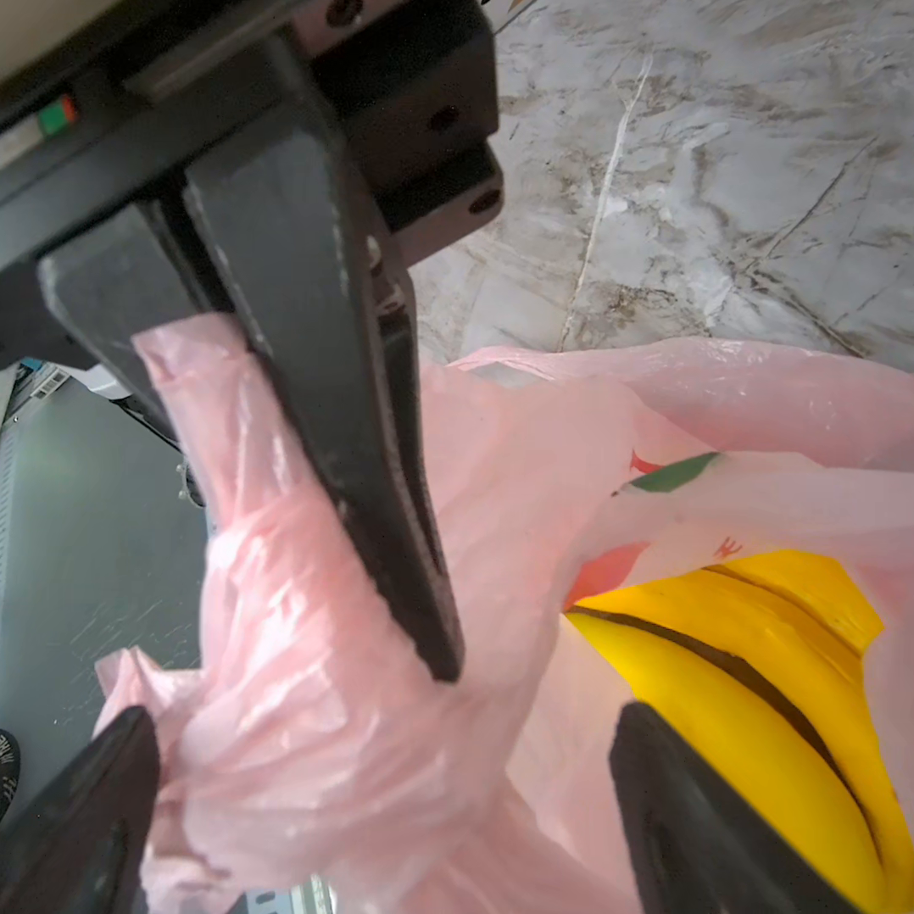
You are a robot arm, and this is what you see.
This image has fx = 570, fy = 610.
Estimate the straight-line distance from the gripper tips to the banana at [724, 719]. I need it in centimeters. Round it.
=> approx. 21 cm
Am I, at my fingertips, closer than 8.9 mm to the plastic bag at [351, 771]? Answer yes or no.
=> no
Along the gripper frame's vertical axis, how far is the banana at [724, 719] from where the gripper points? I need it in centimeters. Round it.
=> 12 cm down
